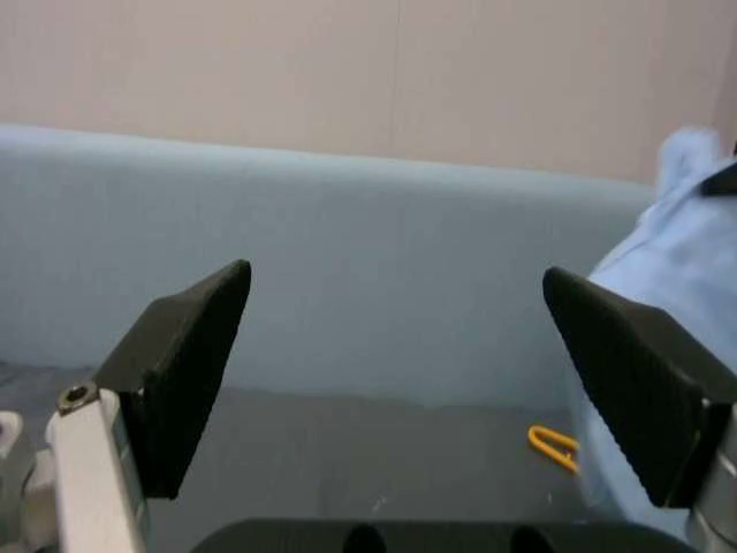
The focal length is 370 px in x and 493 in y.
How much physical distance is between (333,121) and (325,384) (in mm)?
433

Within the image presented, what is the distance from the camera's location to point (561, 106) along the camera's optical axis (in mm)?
820

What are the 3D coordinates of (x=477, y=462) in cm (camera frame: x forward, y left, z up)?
(62.2, -18.9, -22.9)

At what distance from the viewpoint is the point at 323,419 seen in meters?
0.702

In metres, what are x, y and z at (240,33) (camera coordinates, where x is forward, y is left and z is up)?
(0.789, 0.265, 0.392)

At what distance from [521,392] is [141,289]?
0.825 metres

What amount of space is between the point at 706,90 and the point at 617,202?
11.83 inches

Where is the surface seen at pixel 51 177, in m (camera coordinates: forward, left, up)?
(0.729, 0.617, 0.150)

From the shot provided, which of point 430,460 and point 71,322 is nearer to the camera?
point 430,460

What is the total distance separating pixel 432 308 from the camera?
78.1cm

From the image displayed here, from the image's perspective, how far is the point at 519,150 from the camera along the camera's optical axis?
0.841m

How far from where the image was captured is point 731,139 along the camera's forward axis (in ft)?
2.710

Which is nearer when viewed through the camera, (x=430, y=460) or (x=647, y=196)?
(x=430, y=460)

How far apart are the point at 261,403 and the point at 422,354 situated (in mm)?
336

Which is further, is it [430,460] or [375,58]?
[375,58]

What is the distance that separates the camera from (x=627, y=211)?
75.6 centimetres

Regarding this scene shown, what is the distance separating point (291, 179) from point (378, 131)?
22.3 cm

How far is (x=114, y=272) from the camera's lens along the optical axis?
0.761 m

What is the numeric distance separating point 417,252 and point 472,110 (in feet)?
0.923

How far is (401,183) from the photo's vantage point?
0.739 meters

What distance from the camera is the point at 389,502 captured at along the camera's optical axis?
0.526 meters
